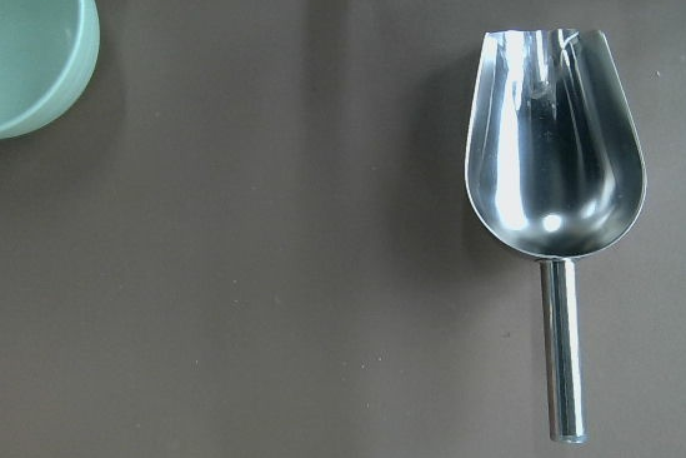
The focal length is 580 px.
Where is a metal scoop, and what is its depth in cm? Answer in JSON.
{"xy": [557, 148], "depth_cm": 33.0}
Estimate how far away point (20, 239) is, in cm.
36.1
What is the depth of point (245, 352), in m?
0.355
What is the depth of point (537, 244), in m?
0.317
